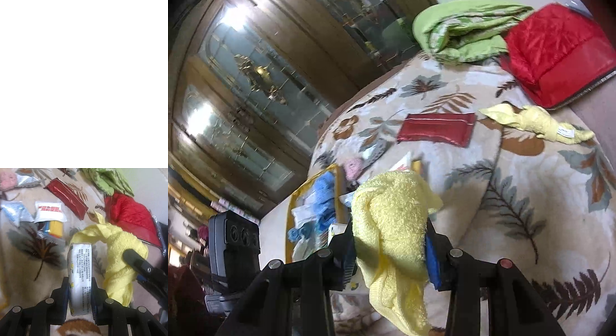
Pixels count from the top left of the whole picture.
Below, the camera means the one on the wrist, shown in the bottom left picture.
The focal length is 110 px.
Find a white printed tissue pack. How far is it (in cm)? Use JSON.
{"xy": [80, 273], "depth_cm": 9.8}
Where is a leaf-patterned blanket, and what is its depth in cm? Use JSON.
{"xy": [26, 273], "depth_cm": 18.4}
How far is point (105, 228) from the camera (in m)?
0.15
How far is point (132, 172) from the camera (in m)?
0.63
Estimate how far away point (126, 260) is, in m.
0.13
